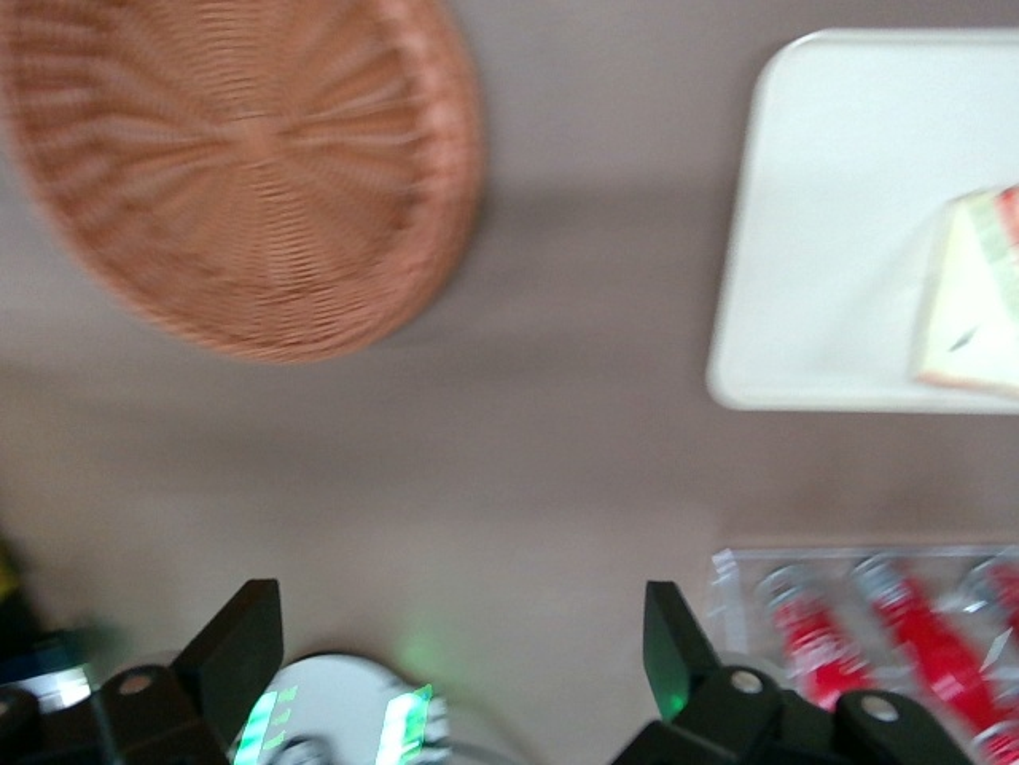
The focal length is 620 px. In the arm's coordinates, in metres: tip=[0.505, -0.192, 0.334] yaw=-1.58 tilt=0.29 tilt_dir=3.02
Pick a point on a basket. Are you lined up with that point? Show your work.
Basket: pixel (257, 168)
Going straight down, the gripper lands at: (508, 264)
Gap right in the image ≈ -0.173 m
Gap up in the image ≈ 0.071 m
Image right, in the arm's axes = (cos(yaw), sin(yaw)) = (cos(-1.58), sin(-1.58)) = (-0.009, -1.000)
Image up, in the arm's axes = (-sin(yaw), cos(yaw)) = (1.000, -0.009)
Move = gap right × image right + gap up × image up = -0.173 × (-0.009, -1.000) + 0.071 × (1.000, -0.009) = (0.073, 0.172) m
Target = tip + move = (0.505, -0.192) + (0.073, 0.172) = (0.578, -0.020) m
Distance to move = √(0.073² + 0.172²) = 0.187 m
Lined up (within 0.02 m)? 0.187 ≥ 0.02, so no
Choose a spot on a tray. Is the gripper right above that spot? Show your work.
Tray: pixel (830, 254)
Going straight down, the gripper lands at: (508, 264)
Gap right in the image ≈ 0.236 m
Gap up in the image ≈ 0.008 m
Image right, in the arm's axes = (cos(yaw), sin(yaw)) = (cos(-1.58), sin(-1.58)) = (-0.009, -1.000)
Image up, in the arm's axes = (-sin(yaw), cos(yaw)) = (1.000, -0.009)
Move = gap right × image right + gap up × image up = 0.236 × (-0.009, -1.000) + 0.008 × (1.000, -0.009) = (0.006, -0.236) m
Target = tip + move = (0.505, -0.192) + (0.006, -0.236) = (0.511, -0.428) m
Distance to move = √(0.006² + (-0.236)²) = 0.236 m
Lined up (within 0.02 m)? 0.236 ≥ 0.02, so no
